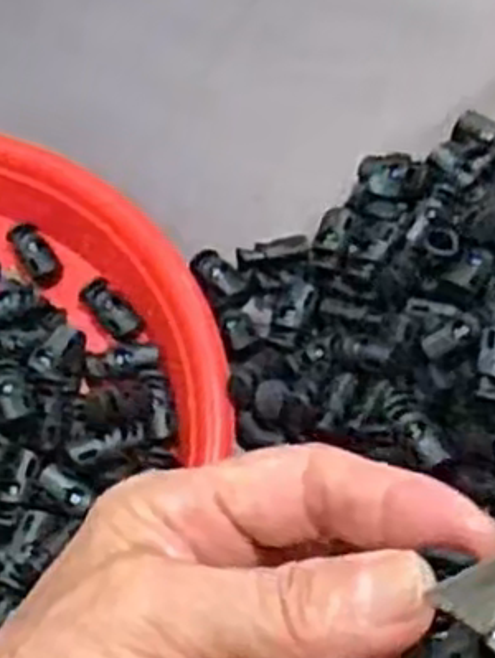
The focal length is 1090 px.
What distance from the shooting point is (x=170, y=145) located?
1.558 feet

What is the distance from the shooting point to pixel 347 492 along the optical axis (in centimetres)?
21.7

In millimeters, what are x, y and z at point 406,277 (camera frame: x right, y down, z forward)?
(57, -18, 405)

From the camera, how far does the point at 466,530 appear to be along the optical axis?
0.20 m

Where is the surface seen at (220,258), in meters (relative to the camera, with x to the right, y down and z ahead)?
(-0.011, -0.028, 0.427)

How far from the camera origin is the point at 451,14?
1.667 feet

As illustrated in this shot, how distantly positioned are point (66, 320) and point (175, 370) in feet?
0.16

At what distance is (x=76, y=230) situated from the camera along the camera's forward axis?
426 millimetres

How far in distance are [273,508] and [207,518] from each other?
1.4cm

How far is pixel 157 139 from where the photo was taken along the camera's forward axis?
47.7 centimetres

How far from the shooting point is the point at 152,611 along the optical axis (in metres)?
0.19

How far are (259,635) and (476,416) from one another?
18.3cm

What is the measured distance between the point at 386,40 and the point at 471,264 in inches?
5.87

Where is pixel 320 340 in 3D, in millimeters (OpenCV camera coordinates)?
(26, 4, 395)

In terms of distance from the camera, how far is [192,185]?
462 millimetres

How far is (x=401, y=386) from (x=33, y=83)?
0.22m

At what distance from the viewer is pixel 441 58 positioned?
495mm

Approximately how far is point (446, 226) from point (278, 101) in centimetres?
11.6
